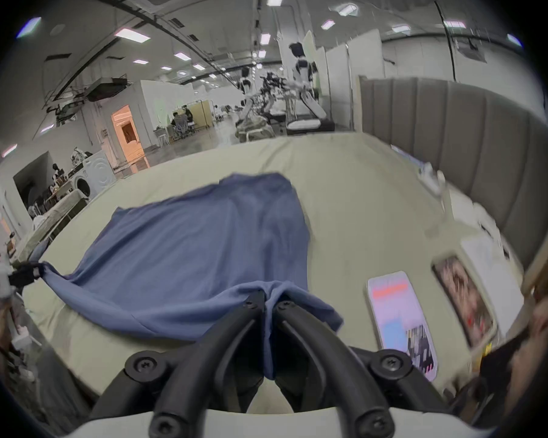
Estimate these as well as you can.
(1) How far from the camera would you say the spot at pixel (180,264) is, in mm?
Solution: about 267 millimetres
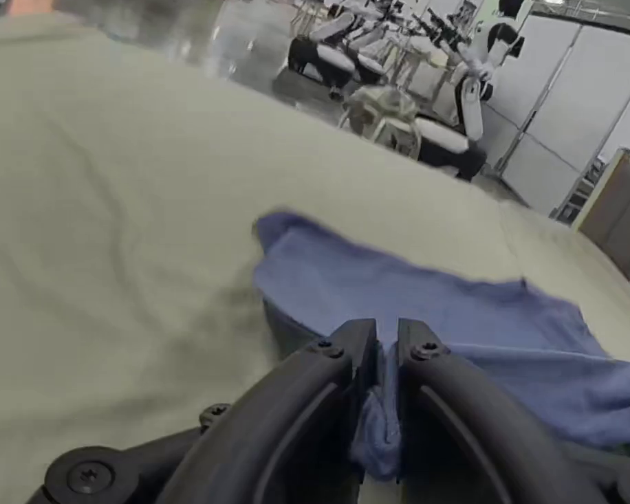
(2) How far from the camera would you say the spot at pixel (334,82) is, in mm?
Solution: about 3655 millimetres
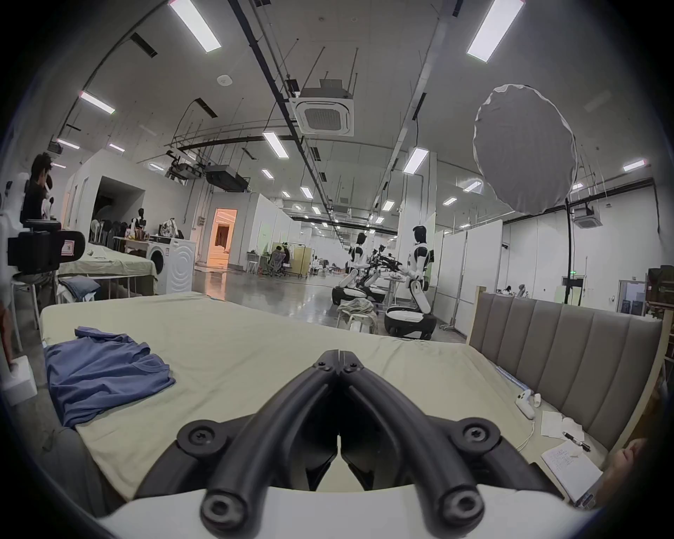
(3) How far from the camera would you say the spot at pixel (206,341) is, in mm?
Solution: about 608 millimetres
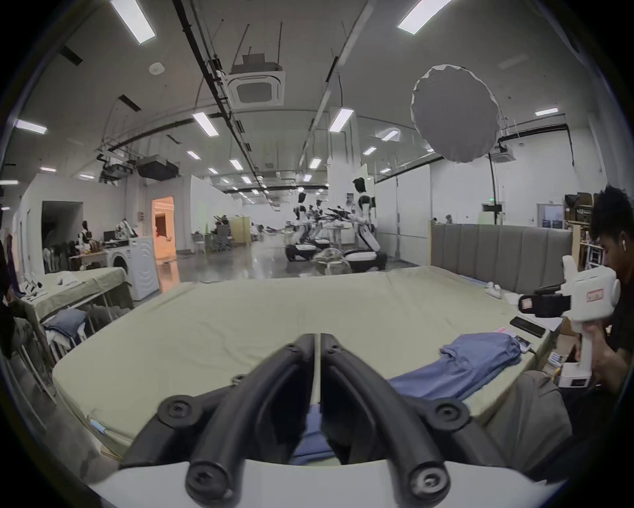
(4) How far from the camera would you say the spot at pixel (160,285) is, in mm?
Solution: about 2541 millimetres
